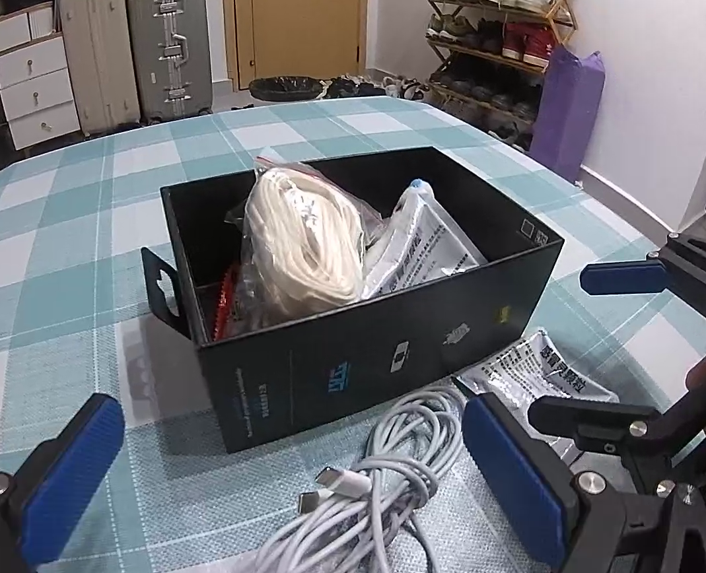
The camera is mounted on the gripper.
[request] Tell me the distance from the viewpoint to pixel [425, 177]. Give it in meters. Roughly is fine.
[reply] 0.25 meters
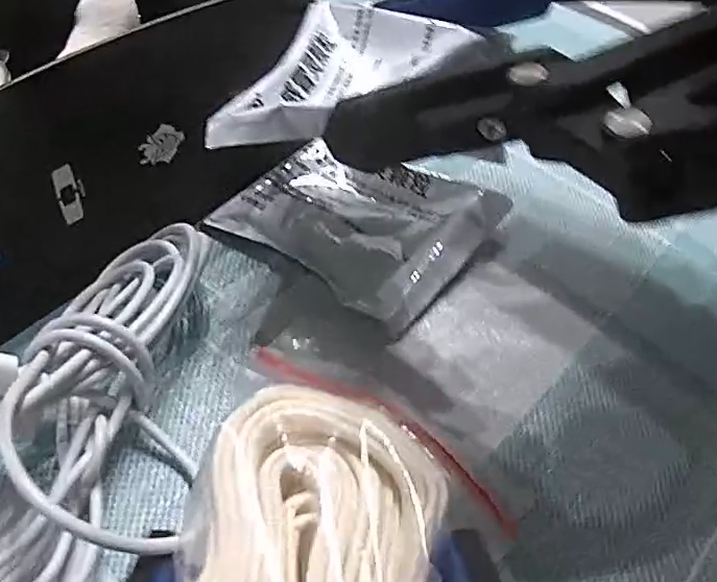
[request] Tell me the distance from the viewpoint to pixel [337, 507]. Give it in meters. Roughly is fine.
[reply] 0.11 meters
